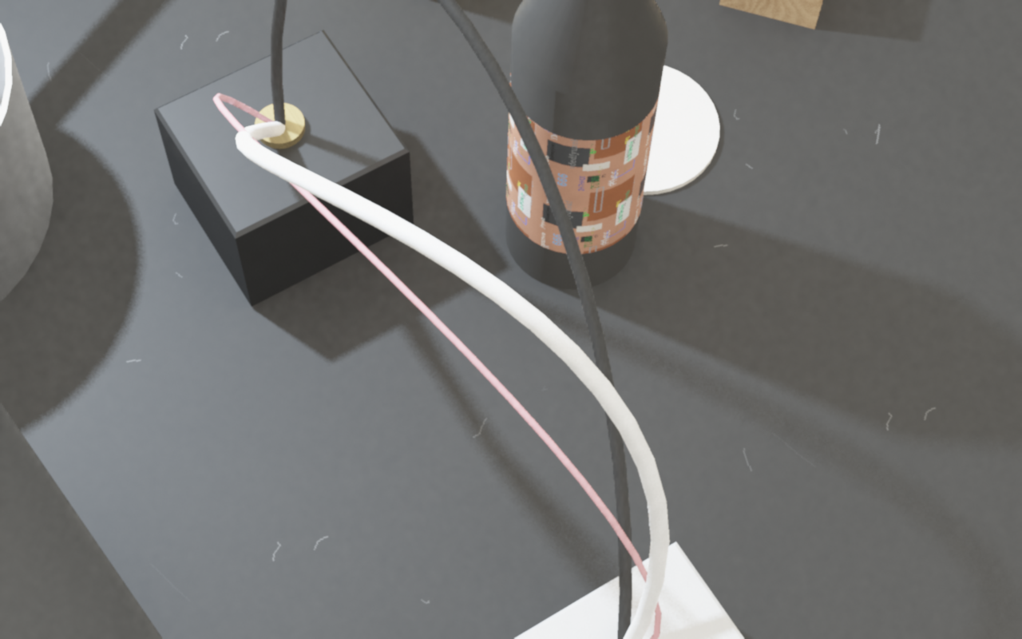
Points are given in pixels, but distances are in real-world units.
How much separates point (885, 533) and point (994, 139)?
0.882 feet

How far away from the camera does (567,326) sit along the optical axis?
38.15 inches

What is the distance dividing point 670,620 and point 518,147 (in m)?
0.251

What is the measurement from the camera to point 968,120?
3.416 ft

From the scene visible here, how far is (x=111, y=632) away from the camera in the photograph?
1.095ft

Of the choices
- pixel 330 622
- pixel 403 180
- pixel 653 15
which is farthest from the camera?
pixel 403 180

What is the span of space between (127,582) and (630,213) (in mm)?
330

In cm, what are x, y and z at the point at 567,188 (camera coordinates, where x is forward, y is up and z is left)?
(88.8, 6.8, -2.9)

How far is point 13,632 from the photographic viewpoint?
1.043ft

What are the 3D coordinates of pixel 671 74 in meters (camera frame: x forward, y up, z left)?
(1.048, 0.149, -0.097)

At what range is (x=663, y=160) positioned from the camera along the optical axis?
40.08 inches

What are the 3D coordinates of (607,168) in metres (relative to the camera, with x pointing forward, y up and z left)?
(0.874, 0.076, -0.049)

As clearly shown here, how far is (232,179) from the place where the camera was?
3.012 feet

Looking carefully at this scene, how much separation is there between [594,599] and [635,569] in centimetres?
2.6

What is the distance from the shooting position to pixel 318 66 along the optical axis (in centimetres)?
95.4

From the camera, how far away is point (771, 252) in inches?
39.15

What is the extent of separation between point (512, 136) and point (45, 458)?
0.305m

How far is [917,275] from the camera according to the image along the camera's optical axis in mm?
989

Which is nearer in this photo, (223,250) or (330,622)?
(330,622)

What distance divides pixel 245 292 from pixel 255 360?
0.129ft

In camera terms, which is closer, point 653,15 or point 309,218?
point 653,15

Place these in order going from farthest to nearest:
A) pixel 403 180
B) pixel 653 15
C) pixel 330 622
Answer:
pixel 403 180 → pixel 330 622 → pixel 653 15
